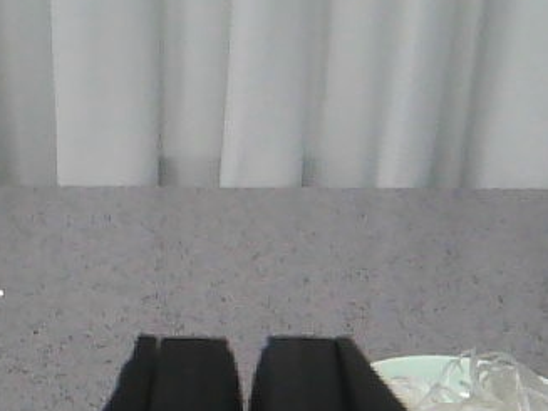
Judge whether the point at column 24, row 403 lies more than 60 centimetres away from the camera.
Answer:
No
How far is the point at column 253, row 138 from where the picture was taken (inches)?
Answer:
28.1 inches or so.
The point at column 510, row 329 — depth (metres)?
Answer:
The camera is 0.544 metres from the point at column 510, row 329.
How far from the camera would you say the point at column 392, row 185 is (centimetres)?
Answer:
Its depth is about 74.7 centimetres.
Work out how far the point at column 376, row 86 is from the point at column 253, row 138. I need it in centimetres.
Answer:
11.7 centimetres
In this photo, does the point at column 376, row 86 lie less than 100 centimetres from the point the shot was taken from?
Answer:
Yes
